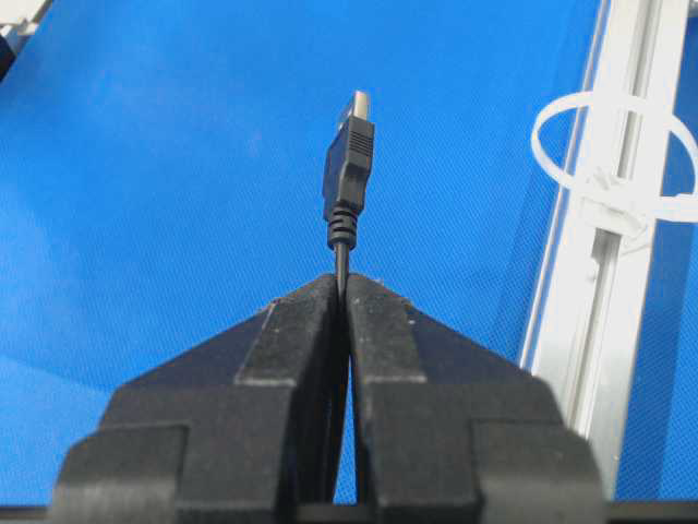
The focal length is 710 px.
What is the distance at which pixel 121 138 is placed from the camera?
27.6 cm

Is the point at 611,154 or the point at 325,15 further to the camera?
the point at 325,15

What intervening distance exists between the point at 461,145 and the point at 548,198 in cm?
3.8

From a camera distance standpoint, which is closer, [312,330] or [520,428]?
[520,428]

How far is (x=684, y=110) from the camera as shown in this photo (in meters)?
0.28

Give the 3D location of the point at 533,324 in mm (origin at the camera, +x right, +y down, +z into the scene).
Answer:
(61, 17, 227)

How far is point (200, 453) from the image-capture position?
0.08m

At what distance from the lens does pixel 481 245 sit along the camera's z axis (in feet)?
0.84

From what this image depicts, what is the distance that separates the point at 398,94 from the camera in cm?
28.5

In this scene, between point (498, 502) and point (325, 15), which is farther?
point (325, 15)

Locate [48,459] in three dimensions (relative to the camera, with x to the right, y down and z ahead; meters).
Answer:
(-0.093, 0.059, 0.223)

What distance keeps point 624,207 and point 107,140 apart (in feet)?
0.62

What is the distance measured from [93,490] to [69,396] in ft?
0.59

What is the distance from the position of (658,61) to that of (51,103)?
0.23 m

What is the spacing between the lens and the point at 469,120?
0.28 m

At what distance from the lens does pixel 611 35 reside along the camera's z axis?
10.29 inches

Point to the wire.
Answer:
(347, 176)

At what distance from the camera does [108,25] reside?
0.989 feet
